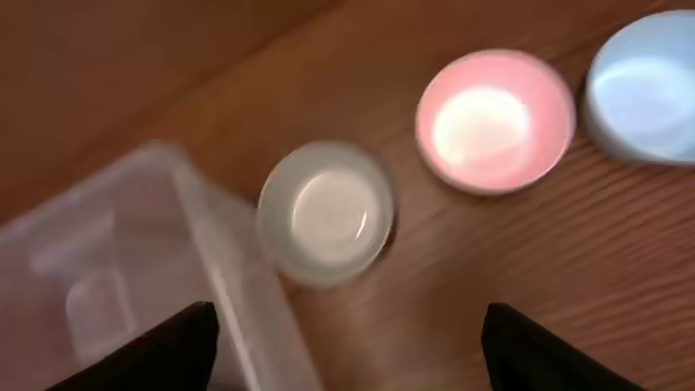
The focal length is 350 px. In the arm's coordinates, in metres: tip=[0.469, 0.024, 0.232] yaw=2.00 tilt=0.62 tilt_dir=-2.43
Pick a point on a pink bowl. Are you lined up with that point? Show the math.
Pink bowl: pixel (496, 123)
Where the gripper would land, going straight down: (395, 273)
Offset right in the picture ~ 0.094 m
Offset up in the picture ~ 0.136 m
Picture right, in the arm's axes = (cos(yaw), sin(yaw)) = (cos(2.00), sin(2.00)) = (-0.416, 0.909)
Picture up, in the arm's axes = (-sin(yaw), cos(yaw)) = (-0.909, -0.416)
Move = offset right * picture right + offset up * picture up = 0.094 * (-0.416, 0.909) + 0.136 * (-0.909, -0.416) = (-0.163, 0.029) m
Target = tip + move = (0.469, 0.024) + (-0.163, 0.029) = (0.306, 0.053) m
Length of the move = sqrt((-0.163)**2 + 0.029**2) = 0.166 m
Lined up (within 0.02 m)? 0.166 >= 0.02, so no
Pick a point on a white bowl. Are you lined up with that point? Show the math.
White bowl: pixel (325, 212)
Where the gripper would land, going straight down: (395, 273)
Offset right in the picture ~ -0.068 m
Offset up in the picture ~ 0.058 m
Picture right, in the arm's axes = (cos(yaw), sin(yaw)) = (cos(2.00), sin(2.00)) = (-0.416, 0.909)
Picture up, in the arm's axes = (-sin(yaw), cos(yaw)) = (-0.909, -0.416)
Move = offset right * picture right + offset up * picture up = -0.068 * (-0.416, 0.909) + 0.058 * (-0.909, -0.416) = (-0.024, -0.086) m
Target = tip + move = (0.469, 0.024) + (-0.024, -0.086) = (0.445, -0.062) m
Length of the move = sqrt((-0.024)**2 + (-0.086)**2) = 0.089 m
Lined up (within 0.02 m)? 0.089 >= 0.02, so no
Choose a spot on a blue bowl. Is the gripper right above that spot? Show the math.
Blue bowl: pixel (646, 92)
Where the gripper would land, going straight down: (395, 273)
Offset right in the picture ~ 0.221 m
Offset up in the picture ~ 0.158 m
Picture right, in the arm's axes = (cos(yaw), sin(yaw)) = (cos(2.00), sin(2.00)) = (-0.416, 0.909)
Picture up, in the arm's axes = (-sin(yaw), cos(yaw)) = (-0.909, -0.416)
Move = offset right * picture right + offset up * picture up = 0.221 * (-0.416, 0.909) + 0.158 * (-0.909, -0.416) = (-0.236, 0.135) m
Target = tip + move = (0.469, 0.024) + (-0.236, 0.135) = (0.233, 0.159) m
Length of the move = sqrt((-0.236)**2 + 0.135**2) = 0.272 m
Lined up (within 0.02 m)? 0.272 >= 0.02, so no
